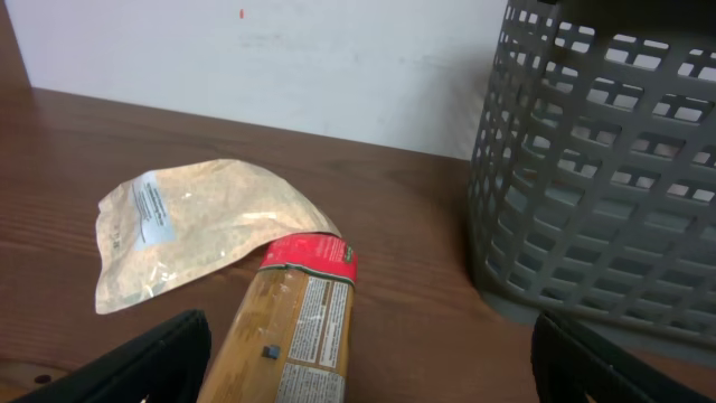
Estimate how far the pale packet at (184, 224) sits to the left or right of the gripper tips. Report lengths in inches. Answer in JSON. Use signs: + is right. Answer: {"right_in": -6.1}
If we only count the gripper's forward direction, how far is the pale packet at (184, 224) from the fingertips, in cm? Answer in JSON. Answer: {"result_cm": 20.7}
